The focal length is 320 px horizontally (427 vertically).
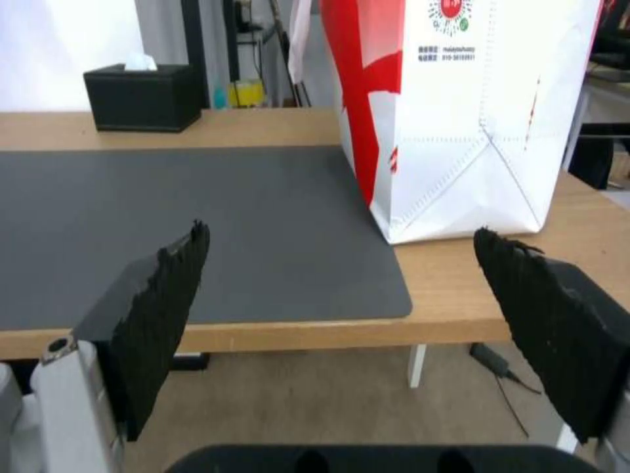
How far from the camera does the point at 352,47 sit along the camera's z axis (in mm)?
354

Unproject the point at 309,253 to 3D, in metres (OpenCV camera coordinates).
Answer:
(-0.008, 0.015, 0.385)

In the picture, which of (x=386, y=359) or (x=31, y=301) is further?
(x=386, y=359)

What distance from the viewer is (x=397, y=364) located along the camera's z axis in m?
1.328

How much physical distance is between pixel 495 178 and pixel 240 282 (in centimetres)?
30.2

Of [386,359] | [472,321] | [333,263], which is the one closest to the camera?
[472,321]

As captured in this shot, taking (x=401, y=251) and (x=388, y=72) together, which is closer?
(x=388, y=72)

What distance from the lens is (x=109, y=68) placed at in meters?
0.714

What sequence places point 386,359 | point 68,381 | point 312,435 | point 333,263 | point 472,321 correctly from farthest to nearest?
point 386,359 > point 312,435 > point 333,263 > point 472,321 > point 68,381

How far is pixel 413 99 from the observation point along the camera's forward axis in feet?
1.084

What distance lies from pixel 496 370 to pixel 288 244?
124.1cm

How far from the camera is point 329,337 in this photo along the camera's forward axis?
1.037ft

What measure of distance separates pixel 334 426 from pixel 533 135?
1.002 meters

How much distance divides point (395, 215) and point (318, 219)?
0.361 feet

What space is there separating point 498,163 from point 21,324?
0.508 m

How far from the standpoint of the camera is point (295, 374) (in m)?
1.285

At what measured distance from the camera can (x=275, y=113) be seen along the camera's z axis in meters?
0.824

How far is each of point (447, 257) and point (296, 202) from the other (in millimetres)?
215

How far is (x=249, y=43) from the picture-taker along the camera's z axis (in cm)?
191.0

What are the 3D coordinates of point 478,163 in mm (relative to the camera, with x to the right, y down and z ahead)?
(183, -62, 357)

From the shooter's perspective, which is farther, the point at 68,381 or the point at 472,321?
the point at 472,321

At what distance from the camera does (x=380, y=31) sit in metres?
0.324

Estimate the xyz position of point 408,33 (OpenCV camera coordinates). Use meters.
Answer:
(0.090, -0.149, 0.311)
